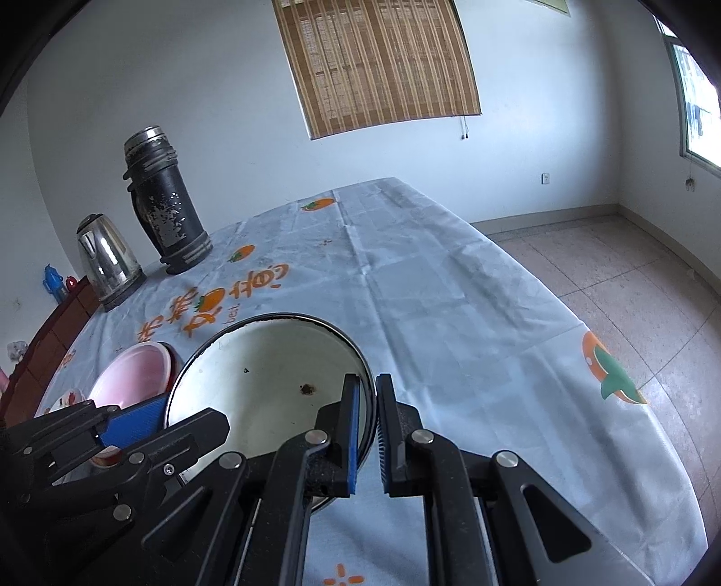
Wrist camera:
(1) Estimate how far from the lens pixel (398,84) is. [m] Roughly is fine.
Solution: Around 1.30 metres.
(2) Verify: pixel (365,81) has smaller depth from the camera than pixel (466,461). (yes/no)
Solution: No.
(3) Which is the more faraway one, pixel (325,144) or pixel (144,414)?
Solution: Pixel (325,144).
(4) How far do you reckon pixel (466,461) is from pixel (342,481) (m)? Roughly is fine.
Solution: Around 0.04 metres.
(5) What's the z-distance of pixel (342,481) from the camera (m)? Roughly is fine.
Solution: Around 0.07 metres.
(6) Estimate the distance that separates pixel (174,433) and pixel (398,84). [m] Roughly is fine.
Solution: Around 1.93 metres.
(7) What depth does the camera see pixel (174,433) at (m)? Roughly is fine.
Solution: Around 0.08 metres.
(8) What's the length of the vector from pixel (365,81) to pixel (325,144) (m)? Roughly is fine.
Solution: Around 0.51 metres.
